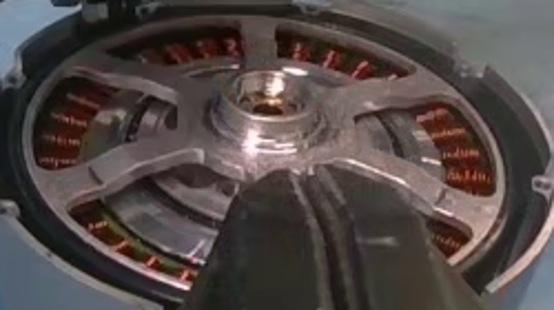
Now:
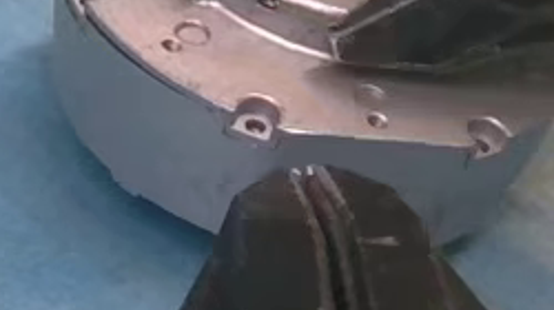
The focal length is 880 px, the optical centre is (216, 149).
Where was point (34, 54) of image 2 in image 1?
out of view
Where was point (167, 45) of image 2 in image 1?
moved
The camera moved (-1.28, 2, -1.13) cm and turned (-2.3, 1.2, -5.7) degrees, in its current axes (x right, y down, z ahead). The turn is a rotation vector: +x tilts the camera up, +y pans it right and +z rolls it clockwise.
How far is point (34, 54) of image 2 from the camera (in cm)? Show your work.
Match in image 1: out of view, so can't triangulate
Depth by eye: about 18.3 cm
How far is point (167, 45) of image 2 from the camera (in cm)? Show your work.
Match in image 1: it moved, so can't triangulate
Depth by eye: about 12.7 cm
